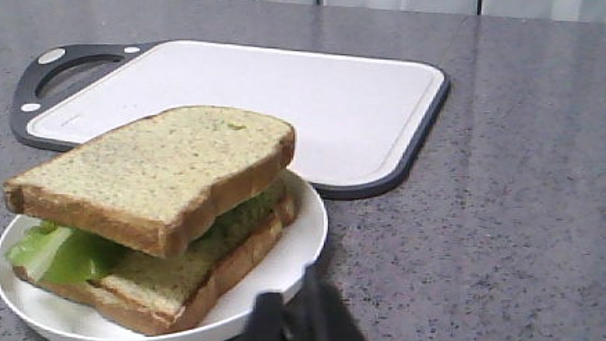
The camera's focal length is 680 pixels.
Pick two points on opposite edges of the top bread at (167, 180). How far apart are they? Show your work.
Physical size ≈ 13.9 cm
Edge pixels: (71, 227), (288, 123)
Apparent size = √((288 - 71)² + (227 - 123)²) = 241 px
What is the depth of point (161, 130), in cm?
40.7
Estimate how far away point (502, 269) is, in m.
0.377
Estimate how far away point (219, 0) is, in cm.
89.6
